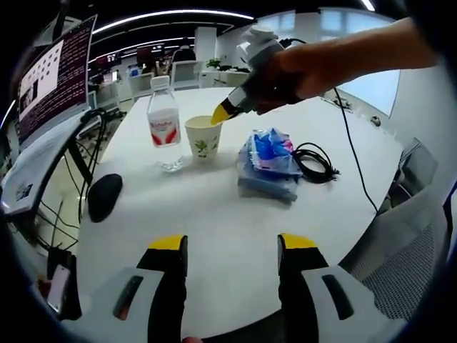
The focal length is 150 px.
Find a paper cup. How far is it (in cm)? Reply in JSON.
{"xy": [203, 135], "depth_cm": 25.8}
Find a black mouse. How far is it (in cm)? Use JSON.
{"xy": [107, 196], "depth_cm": 19.0}
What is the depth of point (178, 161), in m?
0.274
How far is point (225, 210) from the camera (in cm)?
22.2
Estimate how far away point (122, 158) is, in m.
0.301
